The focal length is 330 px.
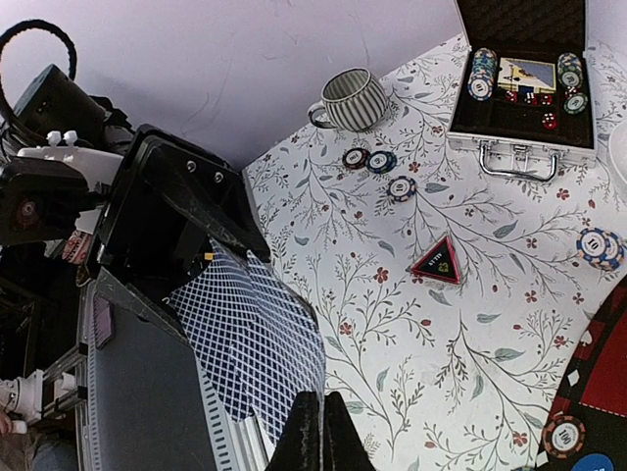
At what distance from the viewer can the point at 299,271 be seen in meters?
0.46

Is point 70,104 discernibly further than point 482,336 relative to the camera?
No

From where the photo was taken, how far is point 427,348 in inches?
12.92

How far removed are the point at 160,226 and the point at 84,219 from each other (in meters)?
0.05

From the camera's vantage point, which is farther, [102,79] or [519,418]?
[102,79]

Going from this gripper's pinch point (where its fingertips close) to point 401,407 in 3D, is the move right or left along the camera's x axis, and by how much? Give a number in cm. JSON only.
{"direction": "right", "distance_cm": 8.8}

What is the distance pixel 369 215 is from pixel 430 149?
0.13 metres

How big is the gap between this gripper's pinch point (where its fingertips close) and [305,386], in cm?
1.6

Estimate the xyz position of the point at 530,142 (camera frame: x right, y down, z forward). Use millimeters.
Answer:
(261, -110, 338)

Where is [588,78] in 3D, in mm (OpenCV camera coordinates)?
(389, -222, 329)

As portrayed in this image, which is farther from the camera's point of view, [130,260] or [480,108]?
[480,108]

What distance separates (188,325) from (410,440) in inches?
10.56

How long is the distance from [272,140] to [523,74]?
1.647 ft

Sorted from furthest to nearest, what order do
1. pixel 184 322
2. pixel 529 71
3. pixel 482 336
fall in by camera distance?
pixel 529 71 → pixel 482 336 → pixel 184 322

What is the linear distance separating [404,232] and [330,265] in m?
0.10

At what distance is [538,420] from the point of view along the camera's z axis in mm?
236

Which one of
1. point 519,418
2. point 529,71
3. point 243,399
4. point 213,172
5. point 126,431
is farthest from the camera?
point 126,431

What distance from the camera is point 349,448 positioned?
0.06m

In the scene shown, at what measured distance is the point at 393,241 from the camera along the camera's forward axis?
1.348 feet

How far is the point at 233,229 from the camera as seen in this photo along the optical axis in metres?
0.15

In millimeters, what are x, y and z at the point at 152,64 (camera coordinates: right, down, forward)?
(-288, -299, 491)

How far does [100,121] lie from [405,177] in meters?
0.37

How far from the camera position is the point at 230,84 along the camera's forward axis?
57.2 centimetres

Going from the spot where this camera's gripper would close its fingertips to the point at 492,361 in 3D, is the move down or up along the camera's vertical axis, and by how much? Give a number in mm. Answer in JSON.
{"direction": "down", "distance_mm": 76}

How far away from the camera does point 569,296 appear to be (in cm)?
27.3

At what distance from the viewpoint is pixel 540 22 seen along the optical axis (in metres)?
0.35

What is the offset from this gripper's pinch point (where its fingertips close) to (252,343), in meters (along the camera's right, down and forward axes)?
(-0.027, -0.007, 0.039)
